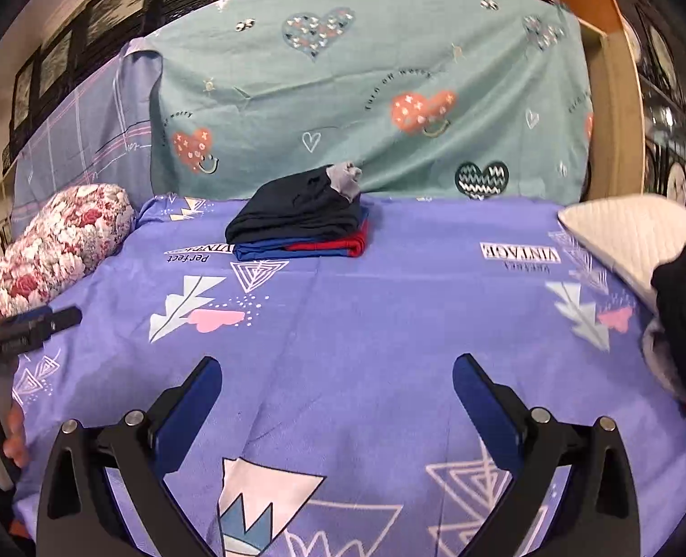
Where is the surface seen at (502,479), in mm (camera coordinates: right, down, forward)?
(121, 152, 143)

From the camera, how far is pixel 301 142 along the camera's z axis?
1.971ft

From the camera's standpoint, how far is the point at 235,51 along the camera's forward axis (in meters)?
0.485

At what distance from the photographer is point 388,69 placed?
49.6cm

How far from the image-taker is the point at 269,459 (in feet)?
0.605

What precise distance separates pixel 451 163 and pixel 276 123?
0.433 metres

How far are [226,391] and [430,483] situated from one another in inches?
8.14

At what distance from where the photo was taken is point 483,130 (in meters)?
0.540

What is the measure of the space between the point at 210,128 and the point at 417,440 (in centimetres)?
77.3

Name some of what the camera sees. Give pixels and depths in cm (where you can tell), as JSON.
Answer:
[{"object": "white pillow", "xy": [628, 241]}, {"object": "sheet", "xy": [388, 309], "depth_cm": 34.8}]

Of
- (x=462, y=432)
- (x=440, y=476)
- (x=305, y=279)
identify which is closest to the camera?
(x=440, y=476)

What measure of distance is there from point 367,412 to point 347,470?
0.192 ft

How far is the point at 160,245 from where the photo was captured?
541mm

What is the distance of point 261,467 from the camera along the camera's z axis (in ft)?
0.579

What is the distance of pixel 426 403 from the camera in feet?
0.736

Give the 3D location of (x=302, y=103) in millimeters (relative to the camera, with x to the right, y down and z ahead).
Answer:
(-93, -407, 552)

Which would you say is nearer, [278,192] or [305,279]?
[305,279]

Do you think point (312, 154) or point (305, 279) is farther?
point (312, 154)
